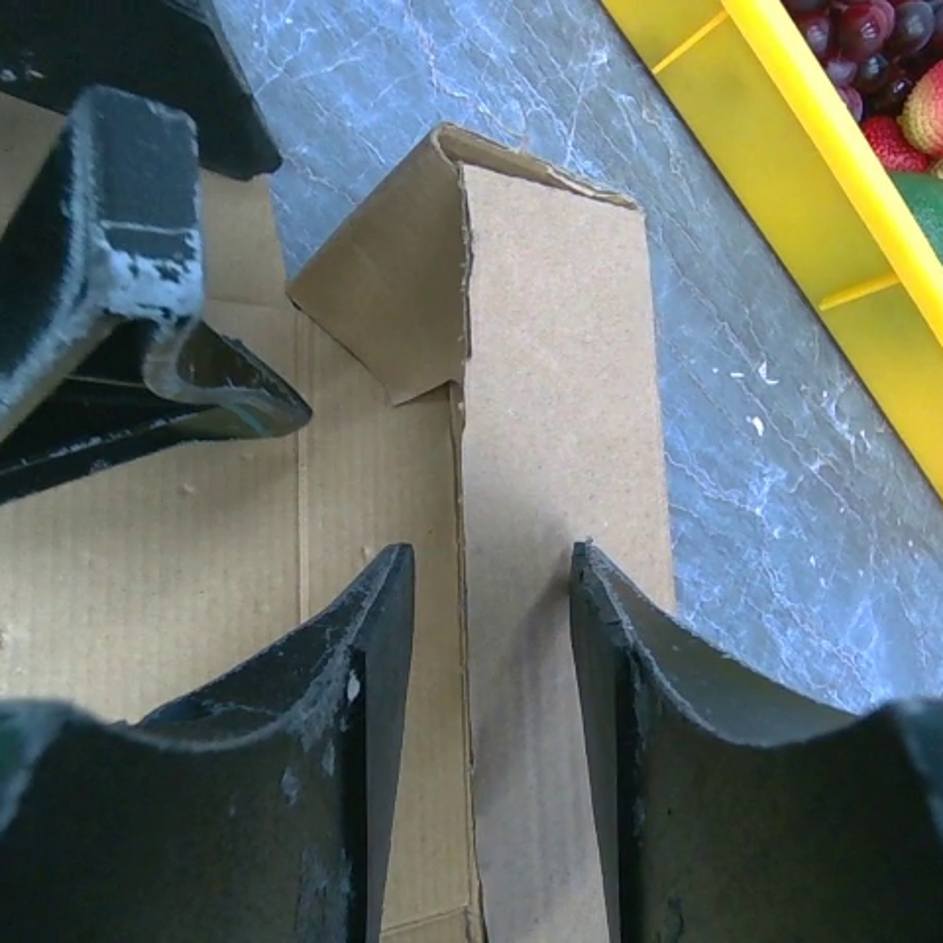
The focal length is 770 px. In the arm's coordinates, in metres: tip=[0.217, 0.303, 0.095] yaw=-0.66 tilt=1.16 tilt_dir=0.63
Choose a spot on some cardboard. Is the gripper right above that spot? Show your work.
Cardboard: at (486, 433)
Where the gripper would land: (489, 566)
Offset right in the picture ~ -0.004 m
Offset up in the picture ~ 0.025 m
Picture right, in the arm's axes = (cos(yaw), sin(yaw)) = (cos(-0.66), sin(-0.66)) = (0.790, -0.613)
Picture up, in the arm's axes = (-sin(yaw), cos(yaw)) = (0.613, 0.790)
Move = offset right * picture right + offset up * picture up = -0.004 * (0.790, -0.613) + 0.025 * (0.613, 0.790) = (0.012, 0.022) m
Goal = tip + move = (0.217, 0.303) + (0.012, 0.022) = (0.229, 0.325) m
Length of the move = sqrt(0.012**2 + 0.022**2) = 0.025 m
Lined up (within 0.02 m)? 0.025 >= 0.02, so no
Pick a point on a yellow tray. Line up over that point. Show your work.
Yellow tray: at (733, 67)
Where the gripper would land: (489, 566)
Offset right in the picture ~ 0.130 m
Offset up in the picture ~ 0.191 m
Picture right, in the arm's axes = (cos(yaw), sin(yaw)) = (cos(-0.66), sin(-0.66)) = (0.790, -0.613)
Picture up, in the arm's axes = (-sin(yaw), cos(yaw)) = (0.613, 0.790)
Move = offset right * picture right + offset up * picture up = 0.130 * (0.790, -0.613) + 0.191 * (0.613, 0.790) = (0.220, 0.071) m
Goal = tip + move = (0.217, 0.303) + (0.220, 0.071) = (0.437, 0.374) m
Length of the move = sqrt(0.220**2 + 0.071**2) = 0.231 m
Lined up to begin with (within 0.02 m)? 0.231 >= 0.02, so no
